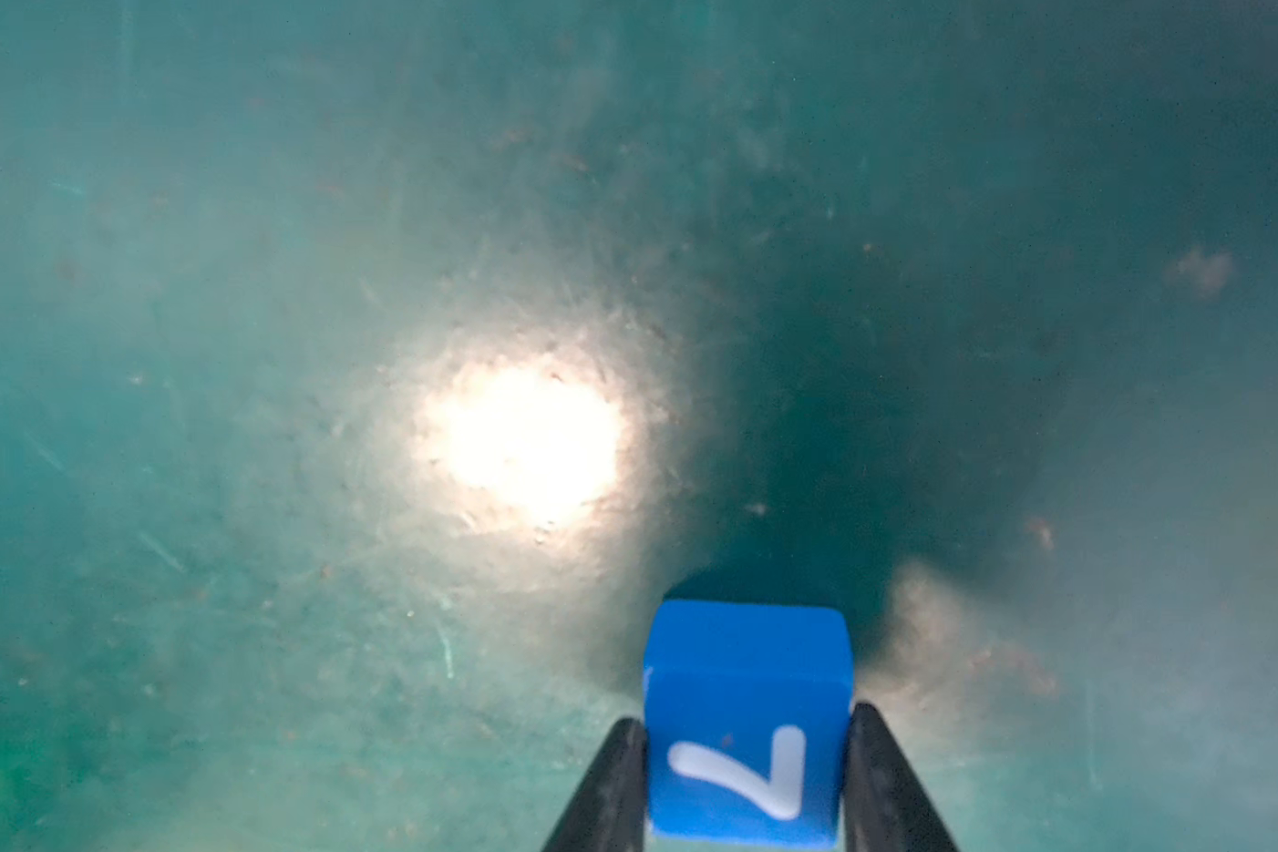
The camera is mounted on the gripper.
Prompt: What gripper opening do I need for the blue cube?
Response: 1.1 in

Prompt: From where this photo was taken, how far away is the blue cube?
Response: 3.4 in

